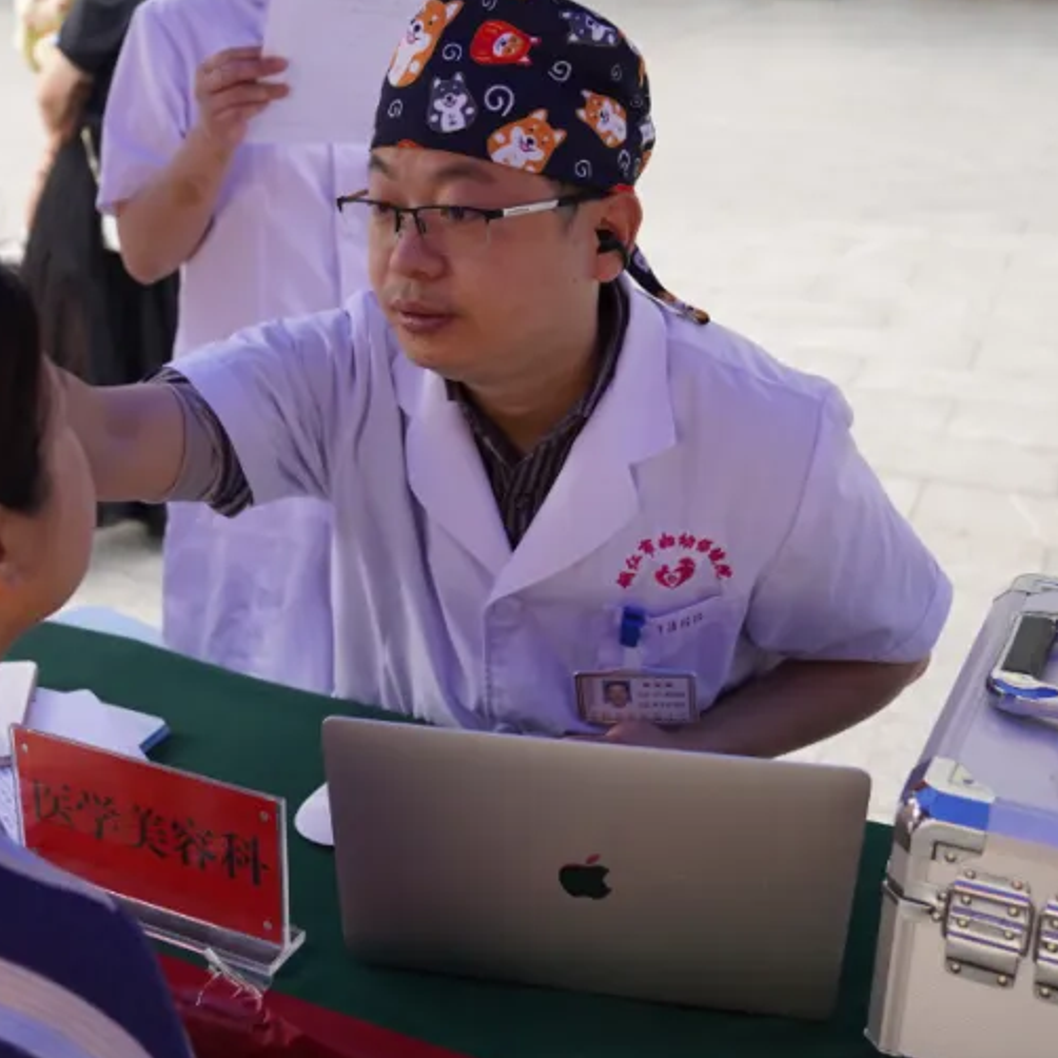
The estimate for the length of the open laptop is 0.32 meters.
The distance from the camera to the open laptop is 1.25 meters.
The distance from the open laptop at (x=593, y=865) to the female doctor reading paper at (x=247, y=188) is 1.06 meters.
